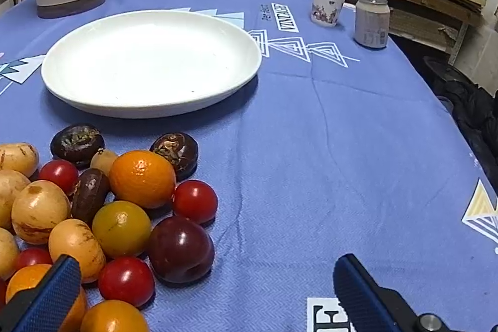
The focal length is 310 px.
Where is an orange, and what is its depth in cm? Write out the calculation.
Pixel: (142, 177)
Edges: (110, 167), (174, 188)
Span in the image = sqrt((174 - 110)**2 + (188 - 167)**2) = 67 px
Actual span ~ 4.6 cm
Distance = focal length * actual span / span in the image = 310 * 4.6 / 67 = 21.3 cm
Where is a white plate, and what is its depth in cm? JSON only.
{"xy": [148, 63], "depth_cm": 35.9}
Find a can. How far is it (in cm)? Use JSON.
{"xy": [373, 13], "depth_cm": 41.5}
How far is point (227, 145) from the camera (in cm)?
27.2
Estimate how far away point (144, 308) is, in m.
0.172
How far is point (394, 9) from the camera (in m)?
1.109
